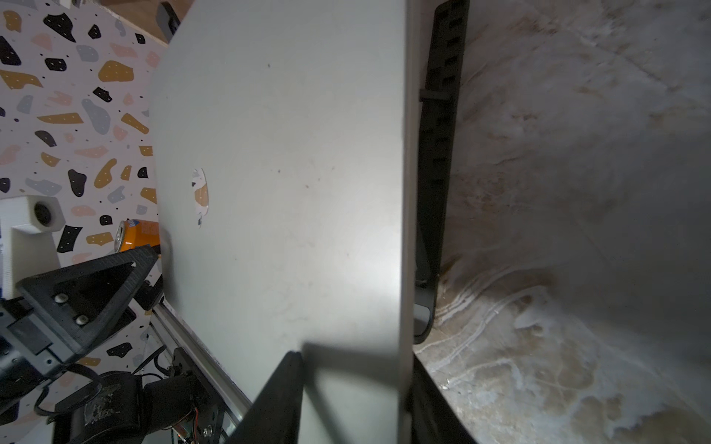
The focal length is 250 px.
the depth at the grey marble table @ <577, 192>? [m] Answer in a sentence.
The grey marble table @ <577, 192> has a depth from the camera of 0.16 m.
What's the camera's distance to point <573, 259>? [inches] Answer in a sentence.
From where the picture was taken, point <573, 259> is about 6 in away.
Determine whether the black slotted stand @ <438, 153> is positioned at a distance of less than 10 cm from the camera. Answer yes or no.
no
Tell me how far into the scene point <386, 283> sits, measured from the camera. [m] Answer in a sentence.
The estimated depth of point <386, 283> from the camera is 0.07 m.
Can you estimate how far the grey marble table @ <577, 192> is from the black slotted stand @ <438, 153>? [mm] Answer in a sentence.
Measured point to point, the black slotted stand @ <438, 153> and the grey marble table @ <577, 192> are 93 mm apart.
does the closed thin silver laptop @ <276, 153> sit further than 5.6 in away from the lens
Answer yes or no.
no
